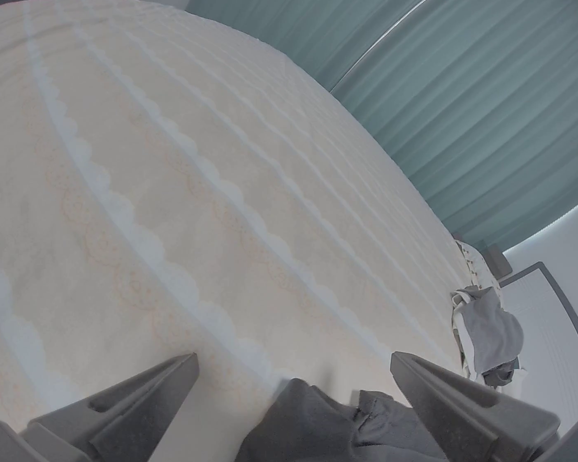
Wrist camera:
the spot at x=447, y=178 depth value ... 123.7 centimetres
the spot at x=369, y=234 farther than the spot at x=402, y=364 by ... 21.1 centimetres
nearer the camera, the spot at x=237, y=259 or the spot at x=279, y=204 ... the spot at x=237, y=259
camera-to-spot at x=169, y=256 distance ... 10.8 centimetres
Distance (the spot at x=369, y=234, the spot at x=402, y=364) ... 22.6 centimetres
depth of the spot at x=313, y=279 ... 16.7 centimetres
